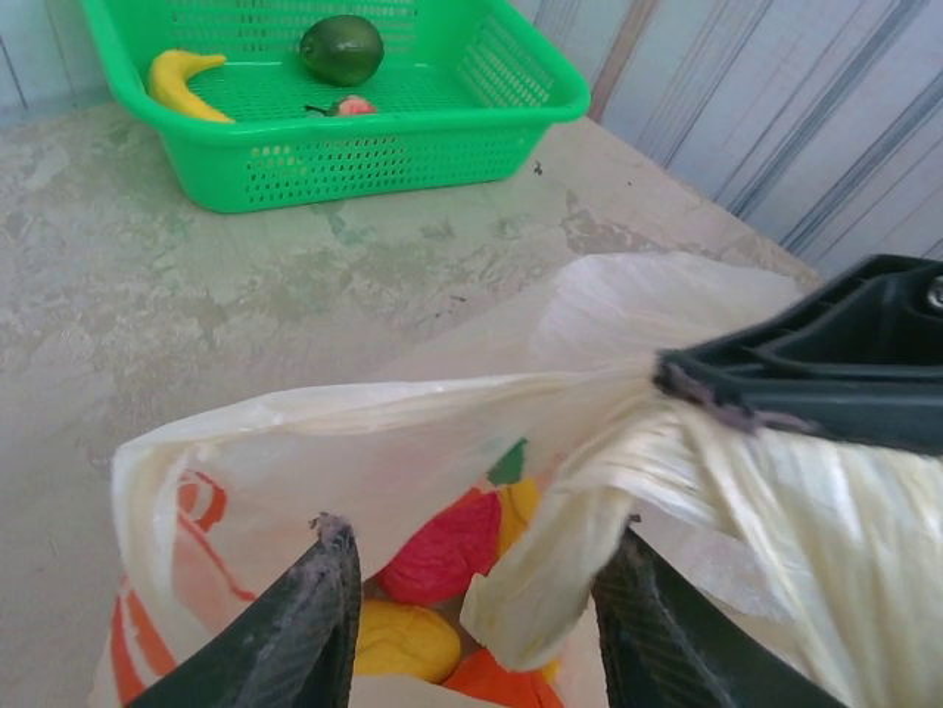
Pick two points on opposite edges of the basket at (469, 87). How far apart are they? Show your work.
Real size ≈ 34.4 cm
Edge pixels: (127, 106), (587, 106)
Apparent size = 587 - 127 = 460 px
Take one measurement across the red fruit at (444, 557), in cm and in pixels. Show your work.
Real size ≈ 6.3 cm
Edge pixels: (394, 599), (500, 512)
Apparent size = sqrt((500 - 394)^2 + (599 - 512)^2) = 137 px
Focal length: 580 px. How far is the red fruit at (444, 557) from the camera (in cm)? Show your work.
Depth = focal length * real size / apparent size = 580 * 6.3 / 137 = 26.7 cm
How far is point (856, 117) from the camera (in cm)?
58.1
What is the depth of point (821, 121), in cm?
60.1
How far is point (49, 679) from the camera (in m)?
0.243
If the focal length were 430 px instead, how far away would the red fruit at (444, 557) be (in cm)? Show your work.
Depth = focal length * real size / apparent size = 430 * 6.3 / 137 = 19.8 cm
